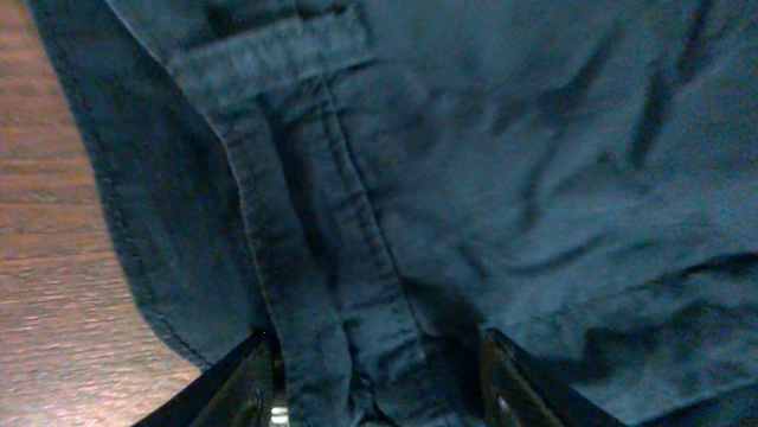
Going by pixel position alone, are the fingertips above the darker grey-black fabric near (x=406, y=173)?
no

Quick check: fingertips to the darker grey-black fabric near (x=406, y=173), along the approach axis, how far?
1.4 cm

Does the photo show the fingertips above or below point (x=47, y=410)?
above

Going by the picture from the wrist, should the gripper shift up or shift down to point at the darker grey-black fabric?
up

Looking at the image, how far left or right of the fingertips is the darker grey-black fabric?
0.7 cm to the right

